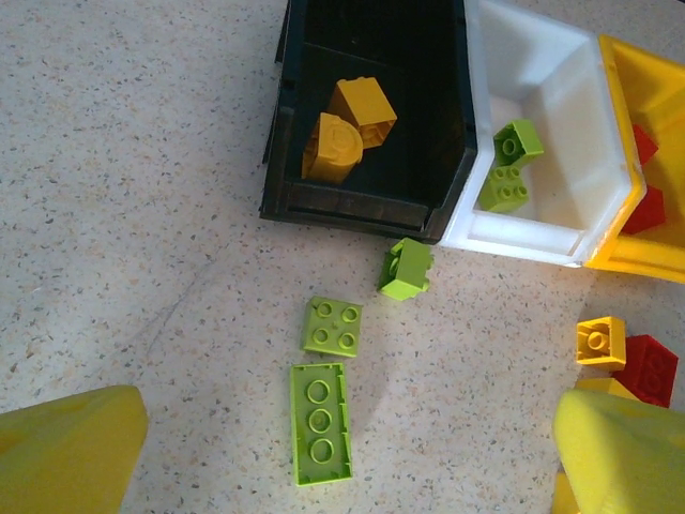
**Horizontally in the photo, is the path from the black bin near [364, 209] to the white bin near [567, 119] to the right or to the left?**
right

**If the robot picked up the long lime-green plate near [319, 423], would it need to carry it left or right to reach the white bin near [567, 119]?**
right

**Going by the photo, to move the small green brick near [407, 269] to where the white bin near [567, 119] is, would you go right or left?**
right

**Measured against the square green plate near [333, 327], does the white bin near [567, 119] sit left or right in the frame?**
right

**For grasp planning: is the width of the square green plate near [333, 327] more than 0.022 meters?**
yes

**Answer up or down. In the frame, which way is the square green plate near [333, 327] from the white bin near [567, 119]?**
down

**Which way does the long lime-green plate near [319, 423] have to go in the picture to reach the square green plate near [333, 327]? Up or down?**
up

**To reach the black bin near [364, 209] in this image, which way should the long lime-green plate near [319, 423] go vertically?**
up

